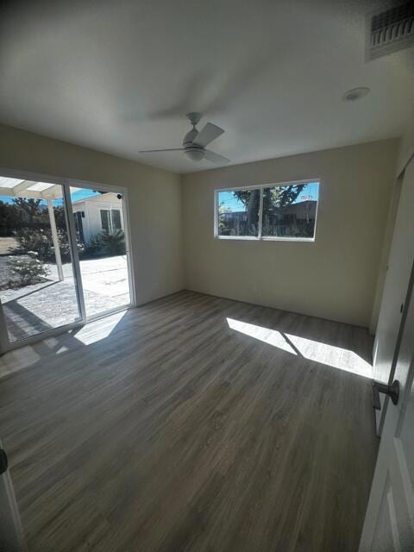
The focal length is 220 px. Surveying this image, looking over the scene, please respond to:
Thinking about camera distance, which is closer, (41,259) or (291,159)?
(41,259)

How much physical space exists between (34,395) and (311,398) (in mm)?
2512

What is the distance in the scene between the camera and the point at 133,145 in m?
3.00

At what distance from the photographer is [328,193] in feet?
10.6

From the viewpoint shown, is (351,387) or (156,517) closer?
(156,517)

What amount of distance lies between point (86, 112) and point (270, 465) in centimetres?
334

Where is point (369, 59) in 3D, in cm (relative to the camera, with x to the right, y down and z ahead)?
(107, -142, 144)

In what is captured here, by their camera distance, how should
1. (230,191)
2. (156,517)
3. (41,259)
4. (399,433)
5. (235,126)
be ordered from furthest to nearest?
(230,191) → (41,259) → (235,126) → (156,517) → (399,433)

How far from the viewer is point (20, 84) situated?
1.73 m

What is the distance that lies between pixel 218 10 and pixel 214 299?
3.93 metres

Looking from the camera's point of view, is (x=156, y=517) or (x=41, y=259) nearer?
(x=156, y=517)

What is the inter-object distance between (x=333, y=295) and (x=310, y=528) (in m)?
2.90

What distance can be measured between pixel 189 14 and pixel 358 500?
2.85m

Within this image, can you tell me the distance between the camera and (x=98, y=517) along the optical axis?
1.16 metres

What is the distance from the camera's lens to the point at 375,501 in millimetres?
782

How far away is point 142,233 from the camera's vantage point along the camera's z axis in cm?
411

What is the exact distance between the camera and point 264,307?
4.11 meters

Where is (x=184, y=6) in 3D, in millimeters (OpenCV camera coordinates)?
(-119, -1407, 1143)

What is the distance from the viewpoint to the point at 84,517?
116cm

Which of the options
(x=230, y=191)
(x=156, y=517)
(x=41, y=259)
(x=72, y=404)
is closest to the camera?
(x=156, y=517)

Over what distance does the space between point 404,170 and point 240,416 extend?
2873mm

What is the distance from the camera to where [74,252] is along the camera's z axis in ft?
10.5

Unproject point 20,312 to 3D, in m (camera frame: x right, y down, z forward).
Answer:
(-2.48, 0.49, 2.91)
